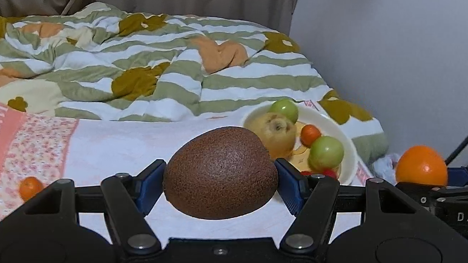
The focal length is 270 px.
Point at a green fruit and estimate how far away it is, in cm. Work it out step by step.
Pixel: (284, 107)
Endpoints: (273, 102), (298, 114)
Size in pixels = sqrt((298 - 273)**2 + (114 - 102)**2) = 28 px
Actual size ~ 4.6 cm
Distance from the camera = focal length * actual size / size in pixels = 270 * 4.6 / 28 = 44.4 cm
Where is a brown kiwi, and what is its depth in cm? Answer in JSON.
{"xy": [223, 175], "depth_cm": 12.5}
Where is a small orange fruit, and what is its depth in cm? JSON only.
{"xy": [30, 186], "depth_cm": 25.9}
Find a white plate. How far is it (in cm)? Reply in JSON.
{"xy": [328, 126], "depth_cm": 45.5}
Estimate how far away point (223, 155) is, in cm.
13.1
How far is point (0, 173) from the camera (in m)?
0.283
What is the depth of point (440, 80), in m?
0.620
